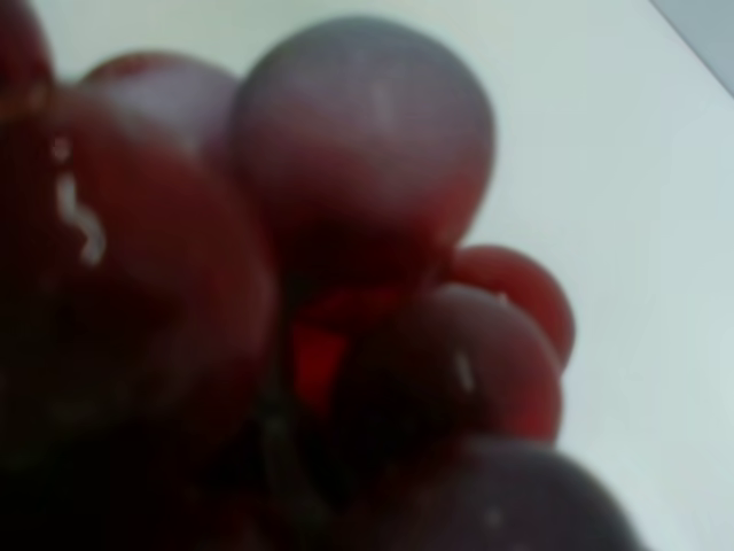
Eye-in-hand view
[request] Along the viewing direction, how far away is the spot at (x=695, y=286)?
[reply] 0.438m
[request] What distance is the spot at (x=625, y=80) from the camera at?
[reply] 0.533m
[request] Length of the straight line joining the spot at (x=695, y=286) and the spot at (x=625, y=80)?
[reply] 0.182m
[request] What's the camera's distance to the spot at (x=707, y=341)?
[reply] 0.417m
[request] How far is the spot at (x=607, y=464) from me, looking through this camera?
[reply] 0.368m
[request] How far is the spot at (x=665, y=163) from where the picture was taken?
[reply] 0.492m
